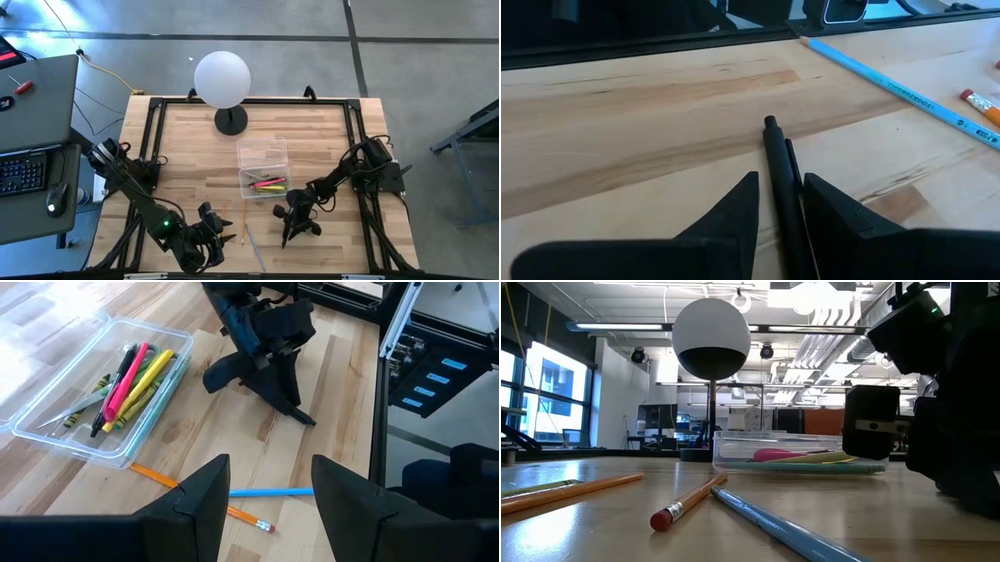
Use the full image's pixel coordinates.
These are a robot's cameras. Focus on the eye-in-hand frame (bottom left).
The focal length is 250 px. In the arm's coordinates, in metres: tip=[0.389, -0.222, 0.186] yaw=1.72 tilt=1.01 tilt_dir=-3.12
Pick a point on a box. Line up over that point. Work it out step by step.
Box: at (160, 407)
Where the gripper would land: (228, 549)
Offset right in the image ≈ -0.098 m
Offset up in the image ≈ 0.163 m
Image right, in the arm's axes = (cos(yaw), sin(yaw)) = (cos(1.72), sin(1.72)) = (-0.149, 0.989)
Image up, in the arm's axes = (-sin(yaw), cos(yaw)) = (-0.989, -0.149)
Move = offset right · image right + offset up · image up = -0.098 · (-0.149, 0.989) + 0.163 · (-0.989, -0.149) = (-0.147, -0.121) m
Goal = tip + move = (0.389, -0.222) + (-0.147, -0.121) = (0.242, -0.343) m
Length of the move = √((-0.147)² + (-0.121)²) = 0.190 m
Lined up to begin with (within 0.02 m)? 0.190 ≥ 0.02, so no
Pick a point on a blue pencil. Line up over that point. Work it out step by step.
Blue pencil: at (272, 492)
Where the gripper would land: (228, 549)
Offset right in the image ≈ 0.047 m
Offset up in the image ≈ 0.061 m
Image right, in the arm's axes = (cos(yaw), sin(yaw)) = (cos(1.72), sin(1.72)) = (-0.149, 0.989)
Image up, in the arm's axes = (-sin(yaw), cos(yaw)) = (-0.989, -0.149)
Move = offset right · image right + offset up · image up = 0.047 · (-0.149, 0.989) + 0.061 · (-0.989, -0.149) = (-0.067, 0.037) m
Goal = tip + move = (0.389, -0.222) + (-0.067, 0.037) = (0.322, -0.185) m
Length of the move = √((-0.067)² + 0.037²) = 0.077 m
Lined up to begin with (within 0.02 m)? 0.077 ≥ 0.02, so no
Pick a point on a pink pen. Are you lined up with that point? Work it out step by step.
Pink pen: at (125, 387)
Where the gripper would land: (228, 549)
Offset right in the image ≈ -0.141 m
Offset up in the image ≈ 0.176 m
Image right, in the arm's axes = (cos(yaw), sin(yaw)) = (cos(1.72), sin(1.72)) = (-0.149, 0.989)
Image up, in the arm's axes = (-sin(yaw), cos(yaw)) = (-0.989, -0.149)
Move = offset right · image right + offset up · image up = -0.141 · (-0.149, 0.989) + 0.176 · (-0.989, -0.149) = (-0.153, -0.166) m
Goal = tip + move = (0.389, -0.222) + (-0.153, -0.166) = (0.236, -0.388) m
Length of the move = √((-0.153)² + (-0.166)²) = 0.226 m
Lined up (within 0.02 m)? 0.226 ≥ 0.02, so no
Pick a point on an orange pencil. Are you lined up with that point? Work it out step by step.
Orange pencil: at (249, 519)
Where the gripper would land: (228, 549)
Offset right in the image ≈ 0.022 m
Offset up in the image ≈ 0.030 m
Image right, in the arm's axes = (cos(yaw), sin(yaw)) = (cos(1.72), sin(1.72)) = (-0.149, 0.989)
Image up, in the arm's axes = (-sin(yaw), cos(yaw)) = (-0.989, -0.149)
Move = offset right · image right + offset up · image up = 0.022 · (-0.149, 0.989) + 0.030 · (-0.989, -0.149) = (-0.033, 0.017) m
Goal = tip + move = (0.389, -0.222) + (-0.033, 0.017) = (0.356, -0.205) m
Length of the move = √((-0.033)² + 0.017²) = 0.037 m
Lined up (within 0.02 m)? 0.037 ≥ 0.02, so no
